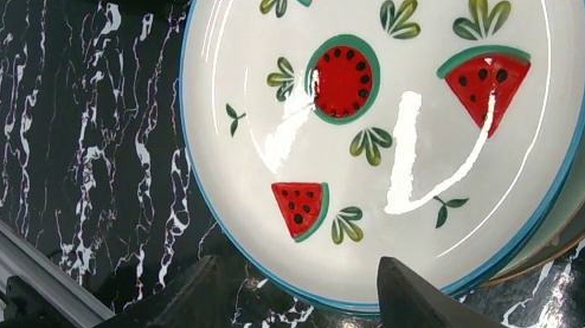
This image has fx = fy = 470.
1. In which lateral direction, left or right, does the watermelon-print plate @ (387, 70) sit relative to the gripper?
Options: left | right
right
2. What is the forward (approach-axis) distance from the jaw tips to the watermelon-print plate @ (387, 70)?
Options: 6.6 centimetres | 14.7 centimetres | 9.9 centimetres | 4.5 centimetres
9.9 centimetres
